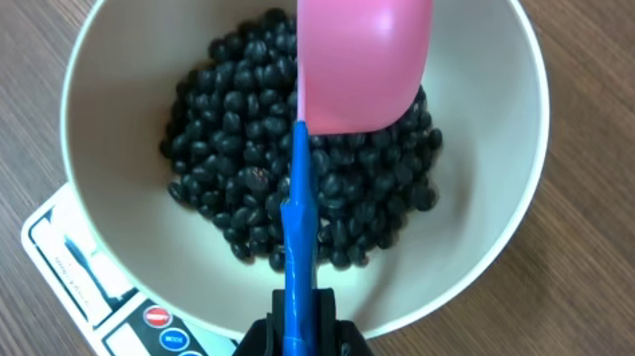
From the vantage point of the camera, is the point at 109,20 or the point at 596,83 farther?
the point at 596,83

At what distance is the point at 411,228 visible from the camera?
0.193m

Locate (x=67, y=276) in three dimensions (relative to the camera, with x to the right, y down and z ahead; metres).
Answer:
(-0.131, 0.052, 0.223)

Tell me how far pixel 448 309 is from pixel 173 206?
0.490 ft

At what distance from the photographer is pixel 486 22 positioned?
0.537 ft

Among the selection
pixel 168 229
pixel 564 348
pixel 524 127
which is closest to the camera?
pixel 524 127

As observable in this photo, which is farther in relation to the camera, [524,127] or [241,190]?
[241,190]

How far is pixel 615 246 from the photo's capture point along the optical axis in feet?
0.768

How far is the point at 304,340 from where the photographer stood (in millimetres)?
79

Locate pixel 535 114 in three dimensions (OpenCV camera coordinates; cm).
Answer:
(7.2, -2.1, 14.6)

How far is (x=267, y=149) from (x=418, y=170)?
0.068m

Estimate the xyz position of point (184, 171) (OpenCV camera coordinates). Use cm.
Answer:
(-6.0, -0.3, 19.5)

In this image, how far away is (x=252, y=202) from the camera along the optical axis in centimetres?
18.8

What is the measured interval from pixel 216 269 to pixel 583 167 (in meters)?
0.205

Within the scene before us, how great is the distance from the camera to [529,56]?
0.150m

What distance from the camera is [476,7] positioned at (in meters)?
0.165

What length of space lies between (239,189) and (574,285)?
0.597 feet

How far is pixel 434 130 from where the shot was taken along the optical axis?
20.1 centimetres

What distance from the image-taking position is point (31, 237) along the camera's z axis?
22.9 cm

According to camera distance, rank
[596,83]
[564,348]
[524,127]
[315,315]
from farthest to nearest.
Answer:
[596,83], [564,348], [524,127], [315,315]

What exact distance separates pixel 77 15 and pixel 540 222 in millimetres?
308

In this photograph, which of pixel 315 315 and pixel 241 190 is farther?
pixel 241 190

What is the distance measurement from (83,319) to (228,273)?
0.318ft
